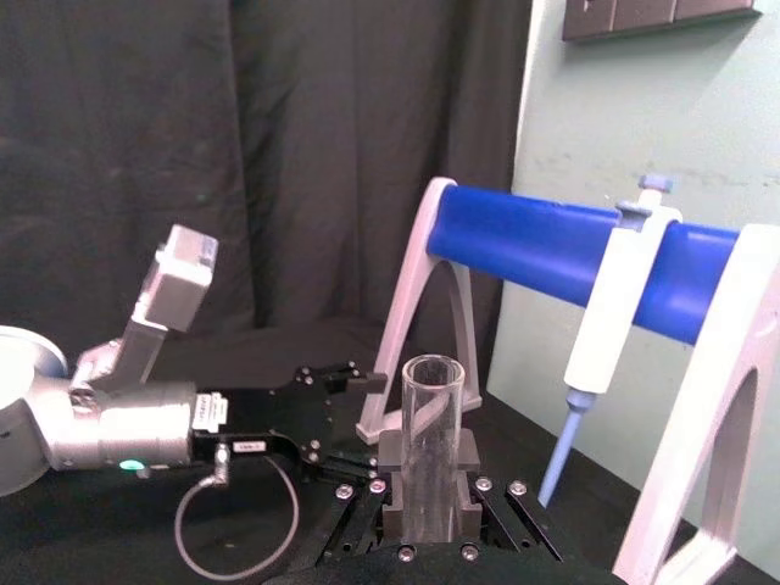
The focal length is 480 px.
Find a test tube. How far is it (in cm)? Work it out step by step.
Position in the image: (432, 405)
Endpoints: (402, 448), (457, 449)
Span in pixels = sqrt((457 - 402)**2 + (449 - 448)**2) = 55 px
True span ~ 1.6 cm
Distance from the camera = focal length * true span / span in pixels = 480 * 1.6 / 55 = 14.0 cm
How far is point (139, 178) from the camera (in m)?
0.646
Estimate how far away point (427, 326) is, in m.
1.004
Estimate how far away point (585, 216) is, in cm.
34.9
